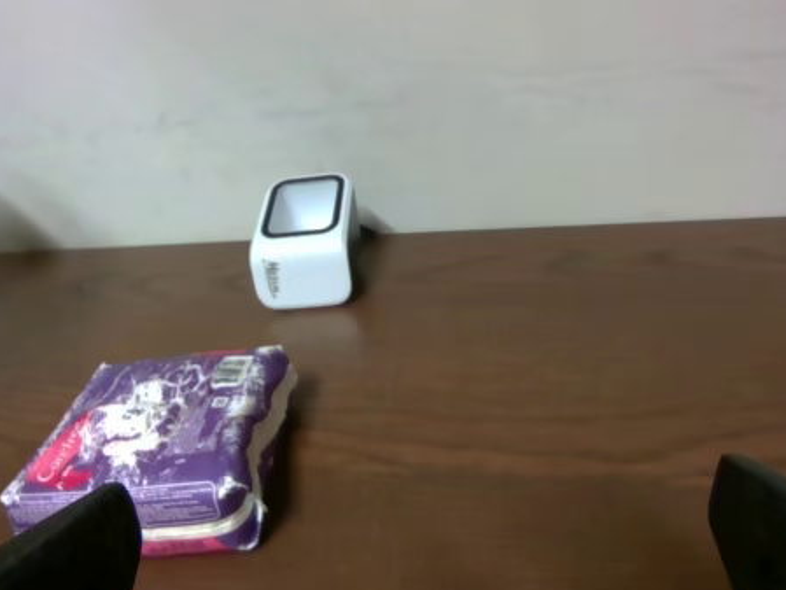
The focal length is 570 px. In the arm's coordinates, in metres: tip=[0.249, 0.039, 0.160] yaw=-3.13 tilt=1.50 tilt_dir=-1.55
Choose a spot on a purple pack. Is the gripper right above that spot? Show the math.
Purple pack: pixel (170, 426)
Where the gripper would land: below the image
Error right in the image ≈ -0.140 m
Error up in the image ≈ 0.168 m
Image right, in the arm's axes = (cos(yaw), sin(yaw)) = (cos(-3.13), sin(-3.13)) = (-1.000, -0.012)
Image up, in the arm's axes = (-sin(yaw), cos(yaw)) = (0.012, -1.000)
Move = error right × image right + error up × image up = -0.140 × (-1.000, -0.012) + 0.168 × (0.012, -1.000) = (0.142, -0.166) m
New position = tip + move = (0.249, 0.039) + (0.142, -0.166) = (0.391, -0.127) m
Length of the move = √(0.142² + (-0.166)²) = 0.218 m
Lined up (within 0.02 m)? 0.218 ≥ 0.02, so no
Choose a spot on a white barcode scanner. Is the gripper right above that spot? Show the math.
White barcode scanner: pixel (305, 235)
Where the gripper would land: below the image
Error right in the image ≈ -0.103 m
Error up in the image ≈ 0.400 m
Image right, in the arm's axes = (cos(yaw), sin(yaw)) = (cos(-3.13), sin(-3.13)) = (-1.000, -0.012)
Image up, in the arm's axes = (-sin(yaw), cos(yaw)) = (0.012, -1.000)
Move = error right × image right + error up × image up = -0.103 × (-1.000, -0.012) + 0.400 × (0.012, -1.000) = (0.108, -0.399) m
New position = tip + move = (0.249, 0.039) + (0.108, -0.399) = (0.357, -0.360) m
Length of the move = √(0.108² + (-0.399)²) = 0.413 m
Lined up (within 0.02 m)? 0.413 ≥ 0.02, so no
